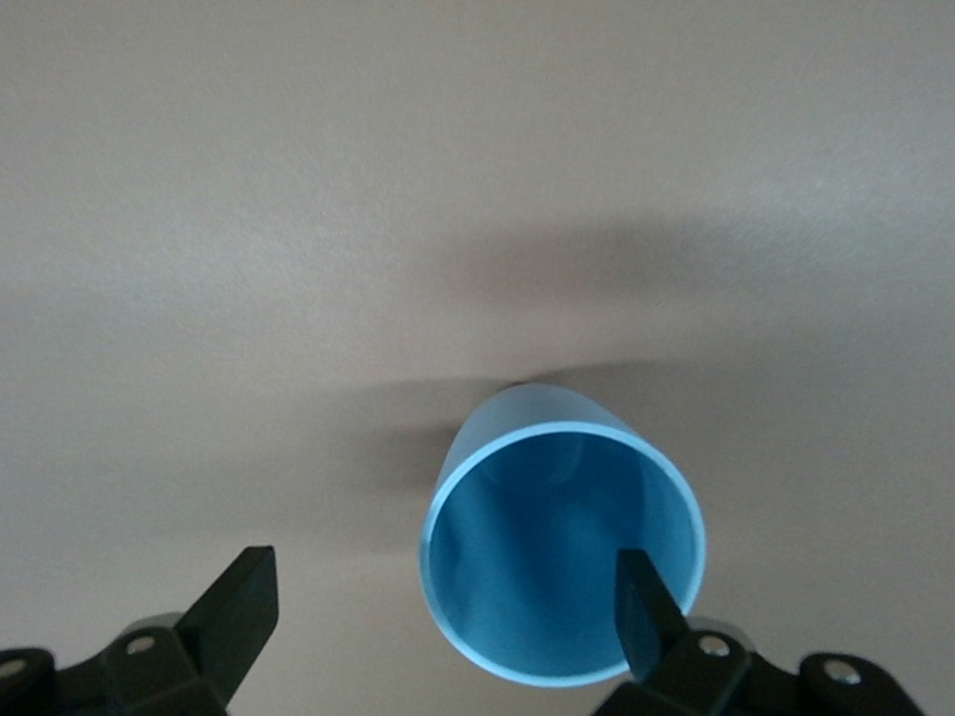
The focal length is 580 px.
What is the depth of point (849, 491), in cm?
26.3
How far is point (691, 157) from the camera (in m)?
0.235
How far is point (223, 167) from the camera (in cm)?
23.3
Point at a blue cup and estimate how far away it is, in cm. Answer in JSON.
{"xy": [548, 485], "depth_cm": 25.9}
